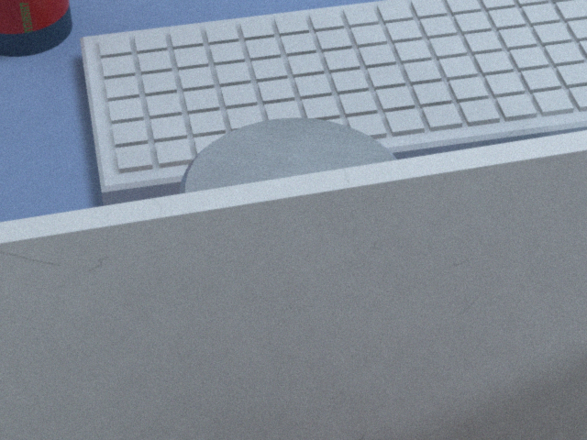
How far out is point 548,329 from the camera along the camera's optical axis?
1.266ft

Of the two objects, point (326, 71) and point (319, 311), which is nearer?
point (319, 311)

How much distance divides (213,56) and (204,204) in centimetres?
40.6

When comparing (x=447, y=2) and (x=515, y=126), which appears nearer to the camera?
(x=515, y=126)

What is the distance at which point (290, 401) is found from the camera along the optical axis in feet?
1.252

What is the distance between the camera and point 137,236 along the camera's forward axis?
0.331 metres

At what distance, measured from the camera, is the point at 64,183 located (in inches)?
26.79

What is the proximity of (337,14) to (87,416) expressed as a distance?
1.408 feet

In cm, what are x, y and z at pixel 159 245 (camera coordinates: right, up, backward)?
(-3.2, -0.6, -33.4)

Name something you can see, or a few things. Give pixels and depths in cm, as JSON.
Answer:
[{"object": "keyboard", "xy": [338, 75], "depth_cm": 71.5}]

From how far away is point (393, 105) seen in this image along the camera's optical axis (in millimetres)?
695

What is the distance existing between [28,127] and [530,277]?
401 millimetres

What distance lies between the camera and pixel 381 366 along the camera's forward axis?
14.98 inches

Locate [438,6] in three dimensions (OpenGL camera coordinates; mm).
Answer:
(79, 116, -761)

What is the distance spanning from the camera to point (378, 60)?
0.724 meters

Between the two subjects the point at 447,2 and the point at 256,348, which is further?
the point at 447,2

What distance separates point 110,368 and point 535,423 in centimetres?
13.2

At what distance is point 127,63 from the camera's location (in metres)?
0.725
